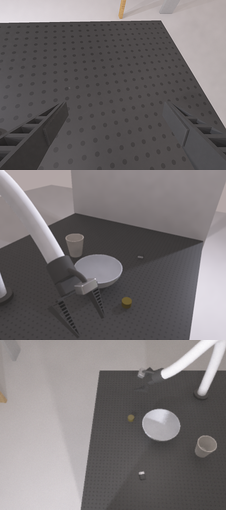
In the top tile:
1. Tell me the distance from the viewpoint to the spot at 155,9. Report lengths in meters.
The spot at 155,9 sits about 1.927 meters away.
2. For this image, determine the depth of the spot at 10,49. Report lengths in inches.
Around 8.6 inches.
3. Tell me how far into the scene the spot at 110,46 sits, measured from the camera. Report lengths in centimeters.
Its depth is about 25.7 centimeters.
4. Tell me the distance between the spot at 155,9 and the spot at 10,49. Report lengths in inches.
Approximately 90.2 inches.
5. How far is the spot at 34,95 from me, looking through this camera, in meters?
Around 0.186 meters.
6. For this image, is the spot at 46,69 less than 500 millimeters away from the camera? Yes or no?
yes
